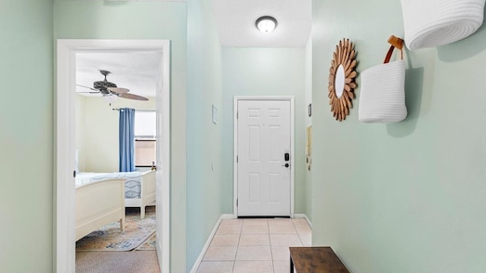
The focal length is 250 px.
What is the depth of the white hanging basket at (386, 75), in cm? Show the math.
Endpoints: (391, 35), (391, 123)
True span ≈ 32.8 cm
Span in pixels = 123 - 35 = 88 px
Depth = focal length · true span / span in pixels = 250 · 32.8 / 88 = 93.2 cm
